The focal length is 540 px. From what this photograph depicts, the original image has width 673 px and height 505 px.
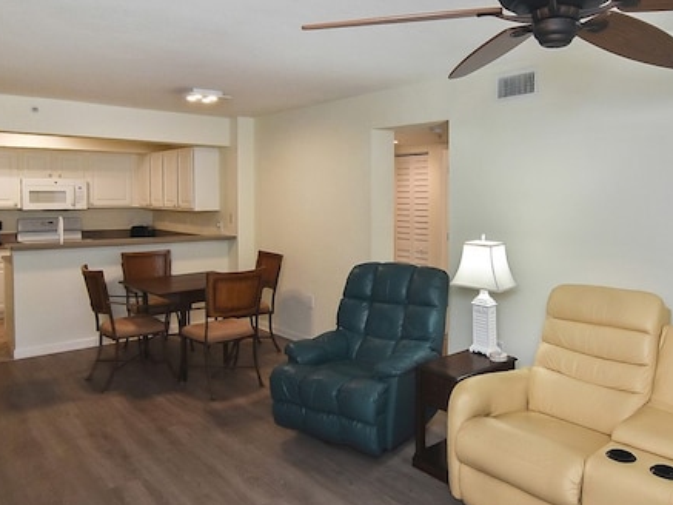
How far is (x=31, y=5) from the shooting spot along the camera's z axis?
268cm

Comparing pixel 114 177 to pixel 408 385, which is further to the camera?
pixel 114 177

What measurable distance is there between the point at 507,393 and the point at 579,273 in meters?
0.89

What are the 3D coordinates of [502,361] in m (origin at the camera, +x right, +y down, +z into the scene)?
(0.98, 0.64, 3.10)

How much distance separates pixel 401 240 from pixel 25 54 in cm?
423

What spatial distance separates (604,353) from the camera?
8.66 feet

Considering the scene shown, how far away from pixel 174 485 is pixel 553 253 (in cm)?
253

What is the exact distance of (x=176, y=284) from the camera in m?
4.96

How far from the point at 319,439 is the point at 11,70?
332 centimetres

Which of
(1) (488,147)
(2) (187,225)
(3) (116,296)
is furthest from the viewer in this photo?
(2) (187,225)

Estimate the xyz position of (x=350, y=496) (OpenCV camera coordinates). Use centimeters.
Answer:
(8, 126, 283)

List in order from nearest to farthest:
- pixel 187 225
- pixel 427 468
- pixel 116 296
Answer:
pixel 427 468 → pixel 116 296 → pixel 187 225

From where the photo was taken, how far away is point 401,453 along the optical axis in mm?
3288

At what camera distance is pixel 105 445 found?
11.6 ft

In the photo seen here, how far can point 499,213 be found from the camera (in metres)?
3.57

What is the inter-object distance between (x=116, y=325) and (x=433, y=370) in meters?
2.81

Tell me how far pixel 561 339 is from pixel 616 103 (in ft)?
4.47

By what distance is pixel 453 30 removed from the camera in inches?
109

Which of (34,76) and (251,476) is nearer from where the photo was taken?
(251,476)

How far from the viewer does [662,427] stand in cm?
224

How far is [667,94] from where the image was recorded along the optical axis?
2.66 m

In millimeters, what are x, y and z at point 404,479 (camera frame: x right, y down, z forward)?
(380, 1247, 2978)

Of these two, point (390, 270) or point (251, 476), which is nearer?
point (251, 476)
